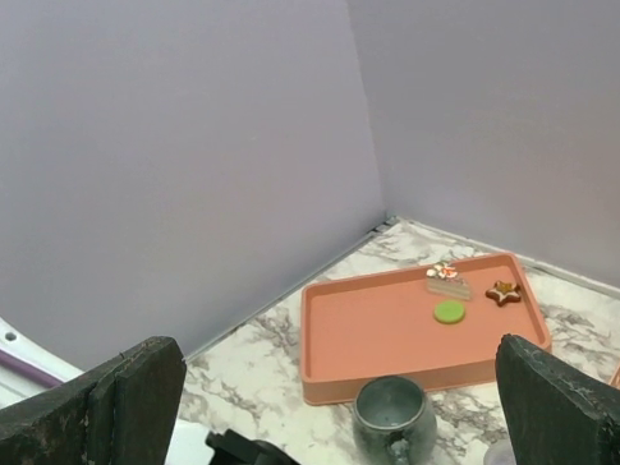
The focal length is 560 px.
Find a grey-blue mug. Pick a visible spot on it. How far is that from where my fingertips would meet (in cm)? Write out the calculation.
Where the fingertips would meet: pixel (336, 347), depth ≈ 14.9 cm
Grey-blue mug: pixel (391, 406), depth ≈ 63.0 cm
Ahead = object depth - fingertip depth = 63.0 - 14.9 = 48.1 cm
Right of the fingertips ≈ 4.6 cm
Down from the fingertips ≈ 12.8 cm
Distance = √(ahead² + right² + down²) = √(48.1² + 4.6² + 12.8²) = 50.0 cm
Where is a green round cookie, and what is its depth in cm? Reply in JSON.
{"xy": [449, 311], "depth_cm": 81.4}
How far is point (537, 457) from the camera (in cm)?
11.5
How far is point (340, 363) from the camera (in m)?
0.781
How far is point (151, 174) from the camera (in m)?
0.781
